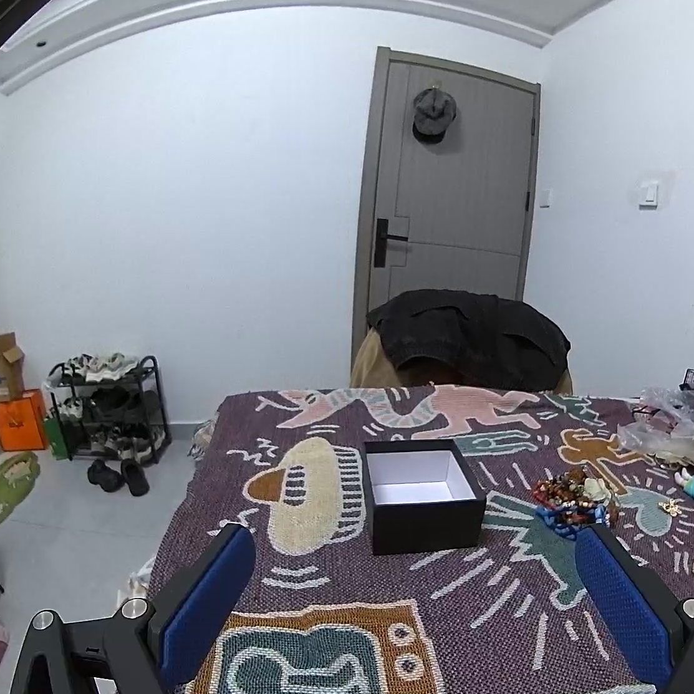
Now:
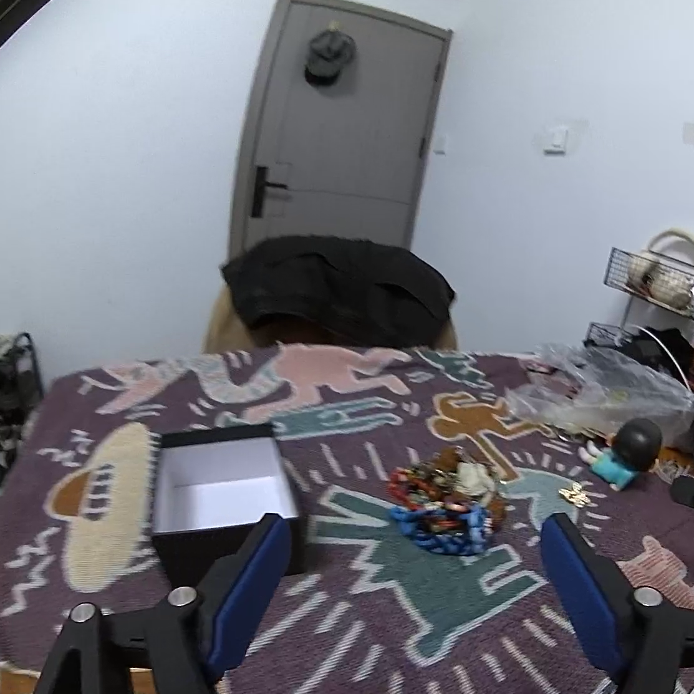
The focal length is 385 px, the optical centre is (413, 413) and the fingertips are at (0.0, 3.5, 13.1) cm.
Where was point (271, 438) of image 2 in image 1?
[451, 450]
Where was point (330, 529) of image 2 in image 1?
[493, 519]
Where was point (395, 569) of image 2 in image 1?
[541, 547]
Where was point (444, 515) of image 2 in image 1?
[577, 511]
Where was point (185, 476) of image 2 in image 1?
[380, 477]
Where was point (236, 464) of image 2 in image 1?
[420, 469]
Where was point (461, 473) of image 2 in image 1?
[586, 485]
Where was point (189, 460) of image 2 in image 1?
[383, 464]
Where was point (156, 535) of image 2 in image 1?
[380, 507]
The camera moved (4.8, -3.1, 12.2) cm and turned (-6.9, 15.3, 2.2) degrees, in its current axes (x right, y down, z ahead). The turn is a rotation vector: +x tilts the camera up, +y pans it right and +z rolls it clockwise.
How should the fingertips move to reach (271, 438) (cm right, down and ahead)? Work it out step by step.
Match in image 1: (451, 450)
Lens distortion: too large to triangulate
Depth ~ 31.8 cm
Right of the camera ~ -12.3 cm
Down from the camera ~ 2.1 cm
From the fingertips = (right, down, depth) - fingertips = (-12.3, 2.1, 31.8) - (0.0, 3.5, 13.1) = (-12.3, -1.4, 18.7) cm
Would the fingertips close on that exact spot? no
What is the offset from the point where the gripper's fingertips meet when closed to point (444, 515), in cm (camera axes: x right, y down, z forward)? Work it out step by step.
Match in image 1: (577, 511)
Lens distortion: too large to triangulate
Depth ~ 30.8 cm
Right of the camera ~ 2.6 cm
Down from the camera ~ 8.3 cm
From the fingertips = (right, down, depth) - fingertips = (2.6, 8.3, 30.8) - (0.0, 3.5, 13.1) = (2.6, 4.8, 17.7) cm
Would the fingertips close on that exact spot? no
